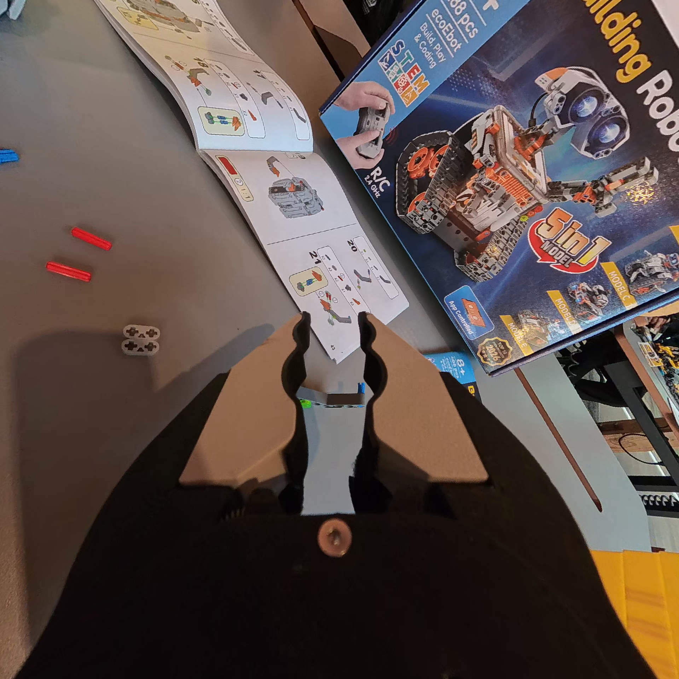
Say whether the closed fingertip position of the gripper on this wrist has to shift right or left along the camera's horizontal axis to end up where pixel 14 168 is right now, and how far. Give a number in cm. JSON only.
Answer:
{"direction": "left", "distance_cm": 15.9}

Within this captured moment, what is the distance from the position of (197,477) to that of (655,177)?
34.9 cm

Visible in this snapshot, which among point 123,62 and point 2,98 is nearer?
point 2,98

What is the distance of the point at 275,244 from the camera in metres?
0.22

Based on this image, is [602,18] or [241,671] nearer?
[241,671]

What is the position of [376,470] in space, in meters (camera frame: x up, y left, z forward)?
(-0.034, -0.010, 0.075)

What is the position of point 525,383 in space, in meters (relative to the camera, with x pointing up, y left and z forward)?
(-0.061, -0.260, 0.399)

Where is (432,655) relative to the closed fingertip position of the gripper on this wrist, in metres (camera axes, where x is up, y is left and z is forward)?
(-0.056, -0.014, -0.115)

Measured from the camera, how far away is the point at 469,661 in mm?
38

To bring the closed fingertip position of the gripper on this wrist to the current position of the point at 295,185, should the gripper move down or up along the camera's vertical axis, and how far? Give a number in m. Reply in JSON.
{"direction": "up", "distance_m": 0.120}

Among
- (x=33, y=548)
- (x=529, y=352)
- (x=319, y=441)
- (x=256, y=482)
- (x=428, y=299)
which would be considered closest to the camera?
(x=256, y=482)

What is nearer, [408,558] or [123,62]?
[408,558]

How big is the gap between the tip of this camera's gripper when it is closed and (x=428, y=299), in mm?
205

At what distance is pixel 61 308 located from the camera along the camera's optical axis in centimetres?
13.3

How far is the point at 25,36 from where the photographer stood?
0.17m

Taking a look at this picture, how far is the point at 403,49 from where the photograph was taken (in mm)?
246

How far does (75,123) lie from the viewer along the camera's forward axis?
0.17 m

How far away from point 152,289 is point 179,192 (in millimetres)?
76

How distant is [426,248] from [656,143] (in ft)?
0.57

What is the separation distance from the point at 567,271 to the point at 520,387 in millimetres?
190

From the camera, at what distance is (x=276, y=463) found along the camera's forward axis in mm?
68

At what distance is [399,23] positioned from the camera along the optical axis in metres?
0.24

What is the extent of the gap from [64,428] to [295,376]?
0.341 feet

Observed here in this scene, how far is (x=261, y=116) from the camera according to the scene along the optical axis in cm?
23.8

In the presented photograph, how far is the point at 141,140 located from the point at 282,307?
0.458ft

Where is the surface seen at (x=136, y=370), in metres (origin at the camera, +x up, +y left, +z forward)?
(-0.016, 0.101, 0.142)

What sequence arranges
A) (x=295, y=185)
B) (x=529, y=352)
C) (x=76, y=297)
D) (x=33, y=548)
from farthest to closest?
(x=529, y=352), (x=295, y=185), (x=76, y=297), (x=33, y=548)
